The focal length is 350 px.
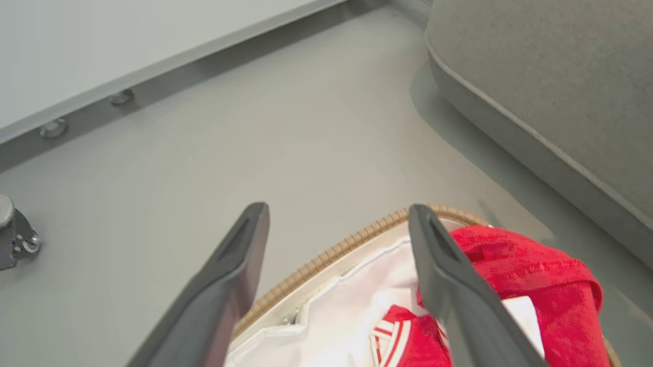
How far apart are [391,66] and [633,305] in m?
0.494

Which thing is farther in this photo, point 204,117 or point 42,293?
point 204,117

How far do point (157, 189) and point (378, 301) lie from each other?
0.338 meters

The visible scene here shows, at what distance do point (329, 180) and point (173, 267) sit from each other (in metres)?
0.232

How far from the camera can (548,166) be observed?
41.0cm

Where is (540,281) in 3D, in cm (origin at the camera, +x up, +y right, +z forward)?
(-7.0, 15.3, 24.0)

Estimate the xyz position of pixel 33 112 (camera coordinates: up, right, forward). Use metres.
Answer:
(0.095, -0.386, 0.447)

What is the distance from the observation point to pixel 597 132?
0.331 metres

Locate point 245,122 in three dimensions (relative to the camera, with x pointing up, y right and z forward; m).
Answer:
(0.097, -0.127, 0.548)

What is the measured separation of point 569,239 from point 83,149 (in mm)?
704

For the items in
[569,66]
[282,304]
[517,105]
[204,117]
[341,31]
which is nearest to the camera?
[282,304]

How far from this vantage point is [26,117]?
0.447m

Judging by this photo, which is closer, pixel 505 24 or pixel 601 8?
pixel 601 8

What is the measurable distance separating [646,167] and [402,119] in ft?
1.029

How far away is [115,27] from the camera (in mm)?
439

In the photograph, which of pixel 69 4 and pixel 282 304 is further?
pixel 69 4

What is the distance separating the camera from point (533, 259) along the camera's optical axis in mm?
247

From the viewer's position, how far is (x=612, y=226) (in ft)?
1.269

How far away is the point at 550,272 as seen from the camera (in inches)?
9.33

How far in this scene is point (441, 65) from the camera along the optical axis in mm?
456

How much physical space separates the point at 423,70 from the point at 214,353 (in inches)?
24.73

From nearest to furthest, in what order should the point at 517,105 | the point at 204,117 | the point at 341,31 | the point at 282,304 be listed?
1. the point at 282,304
2. the point at 517,105
3. the point at 204,117
4. the point at 341,31

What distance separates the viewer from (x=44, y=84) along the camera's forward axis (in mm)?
433
